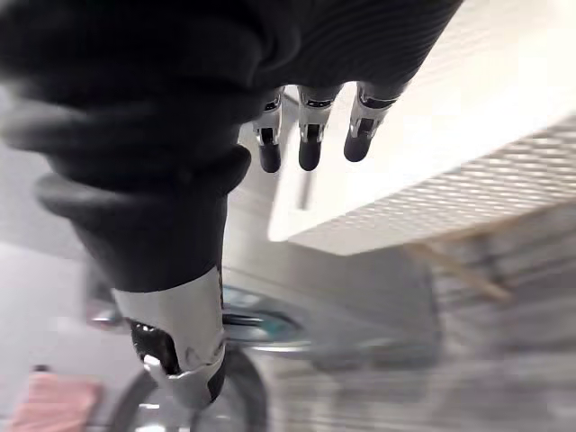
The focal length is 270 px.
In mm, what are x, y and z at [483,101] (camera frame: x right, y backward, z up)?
(201, -268, 123)

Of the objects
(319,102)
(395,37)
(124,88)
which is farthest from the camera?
(319,102)

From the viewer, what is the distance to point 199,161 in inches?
2.26

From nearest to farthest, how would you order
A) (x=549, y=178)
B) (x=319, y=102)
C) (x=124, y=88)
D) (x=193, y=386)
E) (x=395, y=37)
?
(x=124, y=88) < (x=395, y=37) < (x=193, y=386) < (x=319, y=102) < (x=549, y=178)

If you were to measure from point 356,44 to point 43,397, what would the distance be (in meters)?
1.293

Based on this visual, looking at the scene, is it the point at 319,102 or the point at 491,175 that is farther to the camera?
the point at 491,175

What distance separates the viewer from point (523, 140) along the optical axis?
0.652ft

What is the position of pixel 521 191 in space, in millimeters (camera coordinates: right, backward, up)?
(208, -234, 30)

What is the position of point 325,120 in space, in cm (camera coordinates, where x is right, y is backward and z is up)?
(2.3, -14.0, 5.5)

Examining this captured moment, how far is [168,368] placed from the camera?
84mm

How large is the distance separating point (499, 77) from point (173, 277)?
1.160ft

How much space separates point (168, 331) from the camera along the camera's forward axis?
0.258ft

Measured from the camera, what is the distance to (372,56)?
0.232 ft

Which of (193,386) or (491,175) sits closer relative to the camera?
(193,386)

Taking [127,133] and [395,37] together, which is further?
[395,37]

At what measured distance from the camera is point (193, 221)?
61 mm

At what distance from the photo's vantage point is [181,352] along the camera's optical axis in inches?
3.25

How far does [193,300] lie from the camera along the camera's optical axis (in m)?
0.077

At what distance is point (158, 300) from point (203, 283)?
1.2 cm

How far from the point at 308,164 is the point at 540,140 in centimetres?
17.2

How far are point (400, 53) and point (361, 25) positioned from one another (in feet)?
0.050

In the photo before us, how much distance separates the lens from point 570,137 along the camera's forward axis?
182 mm

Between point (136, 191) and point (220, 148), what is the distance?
0.020 metres
